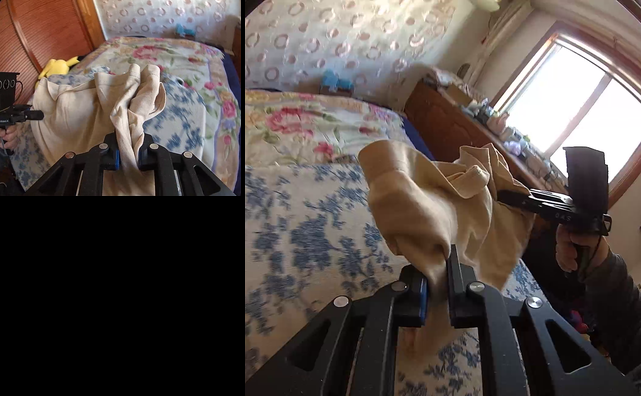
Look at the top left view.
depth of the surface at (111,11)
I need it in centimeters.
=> Estimated at 154.1cm.
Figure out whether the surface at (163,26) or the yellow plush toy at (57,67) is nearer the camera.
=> The yellow plush toy at (57,67) is in front.
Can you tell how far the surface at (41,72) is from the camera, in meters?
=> About 0.726m from the camera.
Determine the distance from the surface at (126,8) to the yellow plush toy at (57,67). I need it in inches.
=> Just about 59.3in.
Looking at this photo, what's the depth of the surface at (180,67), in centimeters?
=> 73.7cm or so.
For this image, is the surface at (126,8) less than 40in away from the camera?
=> nope
